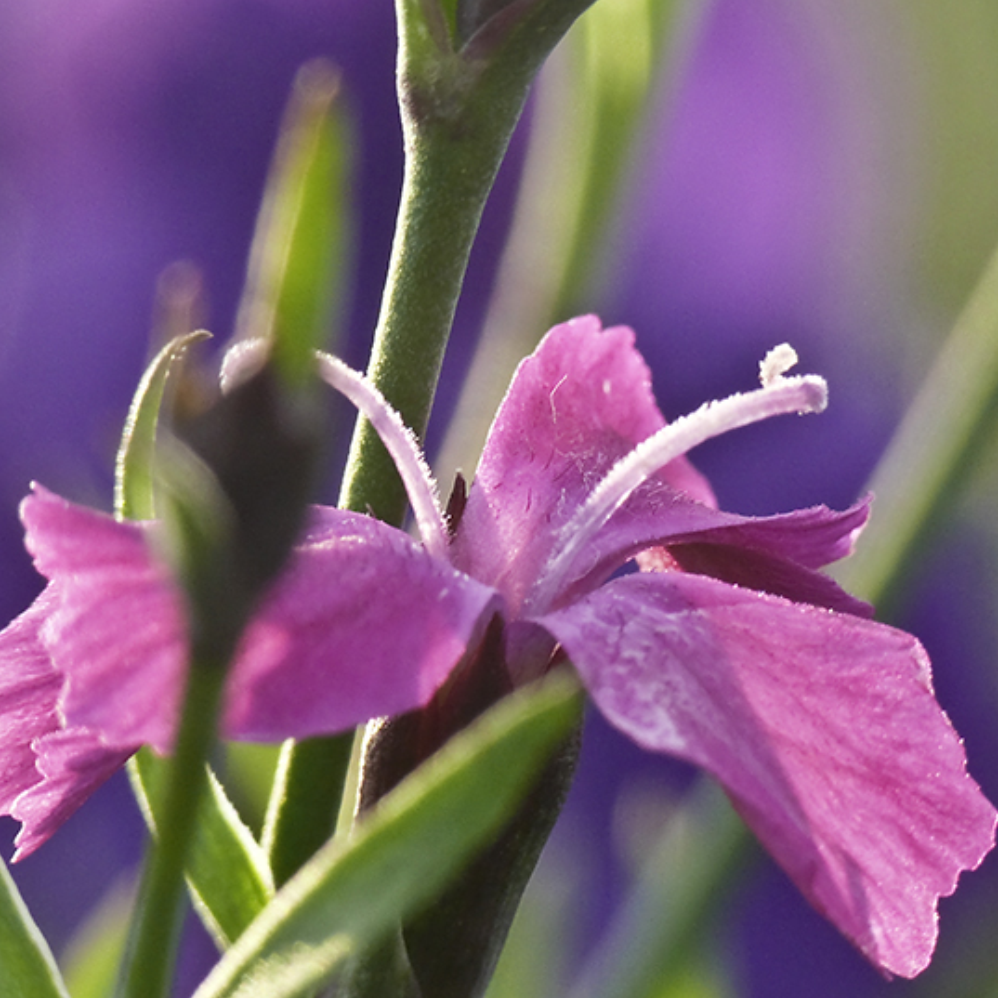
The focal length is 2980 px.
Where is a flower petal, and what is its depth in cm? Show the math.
Pixel: (290, 645)
Edge pixels: (49, 623), (472, 630)
Apparent size = √((472 − 49)² + (630 − 623)²) = 423 px
Actual size ≈ 1.1 cm
Distance = focal length × actual size ÷ apparent size = 2980 × 1.1 ÷ 423 = 7.7 cm
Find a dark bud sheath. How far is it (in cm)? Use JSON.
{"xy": [235, 500], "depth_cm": 6.7}
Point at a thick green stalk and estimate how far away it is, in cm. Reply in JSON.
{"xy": [158, 915], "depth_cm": 7.2}
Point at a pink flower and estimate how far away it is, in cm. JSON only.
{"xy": [554, 591], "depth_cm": 8.6}
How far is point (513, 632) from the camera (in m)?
0.09
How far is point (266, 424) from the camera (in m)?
0.07
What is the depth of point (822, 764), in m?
0.08
